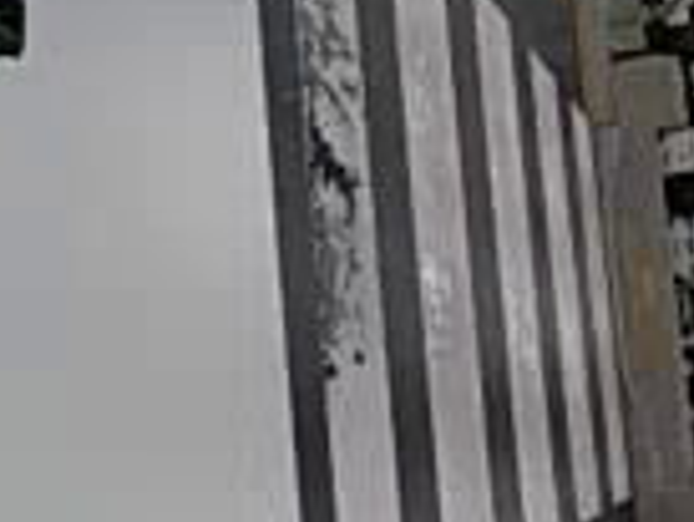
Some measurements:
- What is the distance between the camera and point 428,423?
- 321 centimetres
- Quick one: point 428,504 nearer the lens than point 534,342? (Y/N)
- Y
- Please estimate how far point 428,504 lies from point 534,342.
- 157 centimetres
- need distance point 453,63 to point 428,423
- 140 centimetres
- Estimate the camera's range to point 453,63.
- 395 centimetres
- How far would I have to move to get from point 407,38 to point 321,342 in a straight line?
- 130 centimetres
